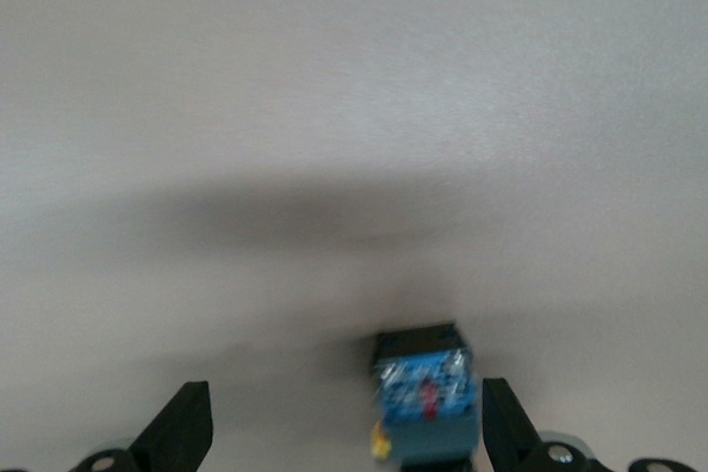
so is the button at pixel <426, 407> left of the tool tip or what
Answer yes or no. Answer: no
